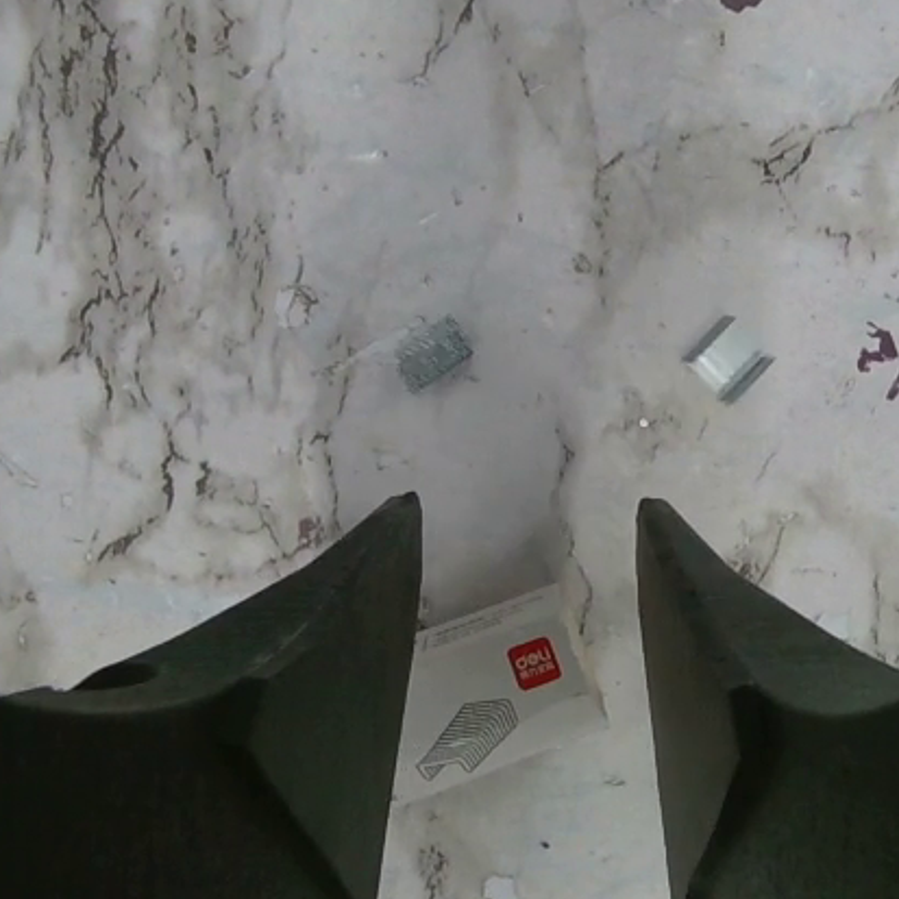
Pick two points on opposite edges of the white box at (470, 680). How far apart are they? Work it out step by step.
Physical span ≈ 2.9 cm
Edge pixels: (449, 623), (503, 766)
Span in the image = √((503 − 449)² + (766 − 623)²) = 153 px
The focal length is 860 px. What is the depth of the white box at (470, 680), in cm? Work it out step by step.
Depth = focal length × physical span / span in the image = 860 × 2.9 / 153 = 16.3 cm
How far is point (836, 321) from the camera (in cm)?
18.2
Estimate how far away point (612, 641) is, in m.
0.189
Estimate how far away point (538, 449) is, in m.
0.178
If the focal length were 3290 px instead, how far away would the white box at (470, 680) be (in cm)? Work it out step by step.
Depth = focal length × physical span / span in the image = 3290 × 2.9 / 153 = 62.4 cm
